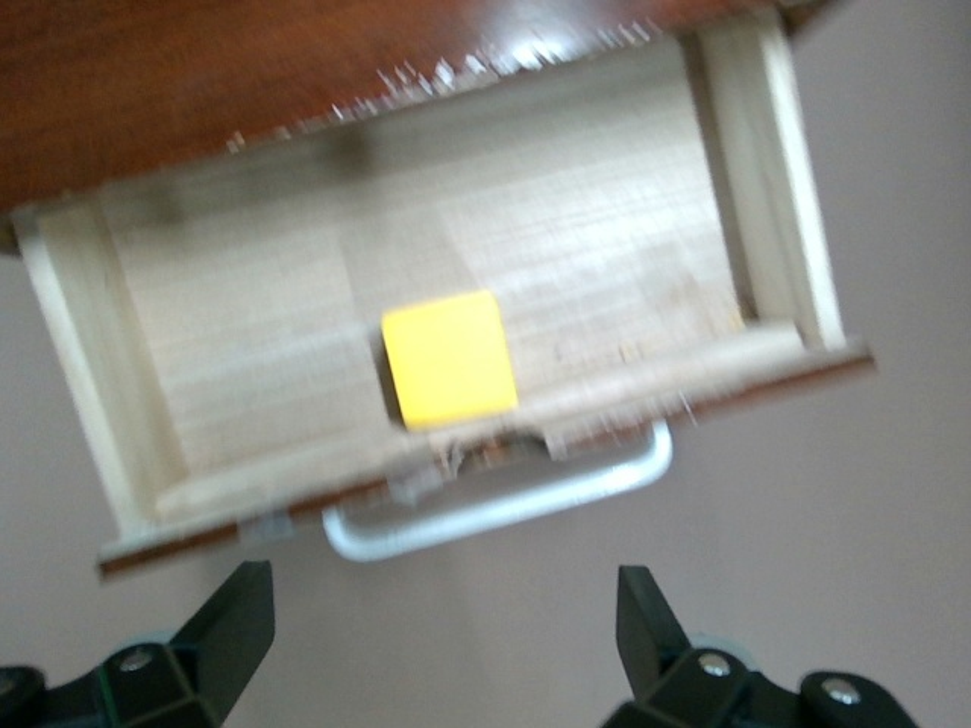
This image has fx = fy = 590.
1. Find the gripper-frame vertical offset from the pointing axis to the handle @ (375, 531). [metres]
0.032 meters down
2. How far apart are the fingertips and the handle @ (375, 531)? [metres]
0.125 meters
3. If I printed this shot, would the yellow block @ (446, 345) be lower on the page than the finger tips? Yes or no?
No
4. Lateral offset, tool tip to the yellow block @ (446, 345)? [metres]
0.006 meters left
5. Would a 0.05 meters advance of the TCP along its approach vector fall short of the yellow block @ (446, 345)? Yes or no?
Yes
